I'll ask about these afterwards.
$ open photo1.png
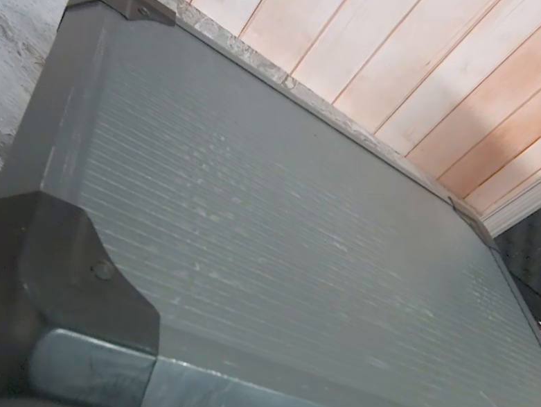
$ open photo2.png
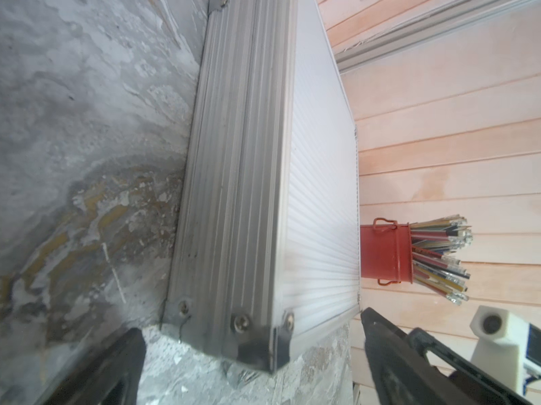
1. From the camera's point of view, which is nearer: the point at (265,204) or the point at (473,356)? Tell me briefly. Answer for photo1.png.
The point at (265,204) is nearer the lens.
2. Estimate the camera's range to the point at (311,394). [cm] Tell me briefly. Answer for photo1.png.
15.2 centimeters.
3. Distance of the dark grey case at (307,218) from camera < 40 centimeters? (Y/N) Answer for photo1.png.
Y
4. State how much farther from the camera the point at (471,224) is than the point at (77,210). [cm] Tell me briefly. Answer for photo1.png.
Around 22.9 centimeters deeper.
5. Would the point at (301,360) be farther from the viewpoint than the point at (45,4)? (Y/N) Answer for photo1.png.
N
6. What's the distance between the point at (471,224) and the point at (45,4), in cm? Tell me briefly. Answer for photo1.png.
Approximately 35.4 centimeters.
